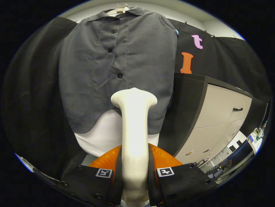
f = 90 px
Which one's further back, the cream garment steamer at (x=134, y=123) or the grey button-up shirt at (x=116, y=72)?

The grey button-up shirt is more distant.

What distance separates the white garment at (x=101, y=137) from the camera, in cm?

Around 31.8 cm.

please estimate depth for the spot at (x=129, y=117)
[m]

Roughly 0.132 m.

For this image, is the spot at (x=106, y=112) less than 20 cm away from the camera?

no

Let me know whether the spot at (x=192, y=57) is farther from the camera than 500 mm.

yes

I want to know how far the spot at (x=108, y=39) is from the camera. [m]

Roughly 0.236 m from the viewpoint.

